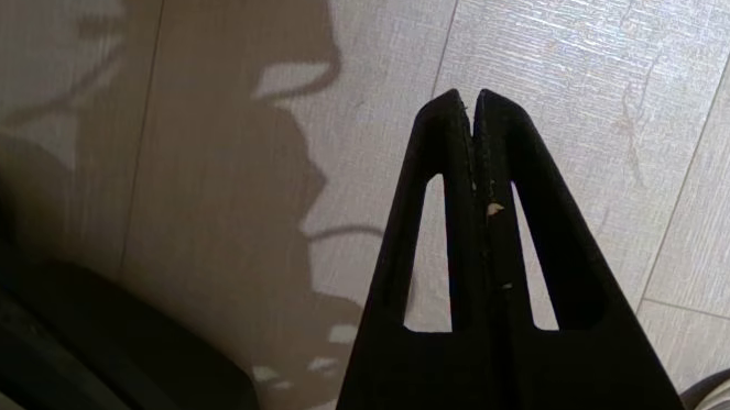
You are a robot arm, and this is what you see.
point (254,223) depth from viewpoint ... 58.2 cm
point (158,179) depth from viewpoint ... 57.2 cm
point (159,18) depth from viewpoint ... 52.4 cm
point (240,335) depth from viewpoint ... 62.0 cm
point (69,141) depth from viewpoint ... 56.4 cm
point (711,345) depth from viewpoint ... 59.3 cm
